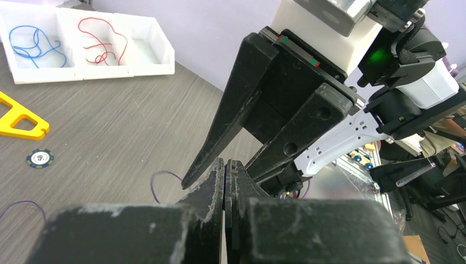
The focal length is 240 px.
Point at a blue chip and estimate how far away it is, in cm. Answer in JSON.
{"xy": [39, 158], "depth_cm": 44.4}
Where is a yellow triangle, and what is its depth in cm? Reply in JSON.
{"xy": [19, 117], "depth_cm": 45.7}
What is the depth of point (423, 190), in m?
2.453
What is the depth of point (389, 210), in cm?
93.1
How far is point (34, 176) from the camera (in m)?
0.427
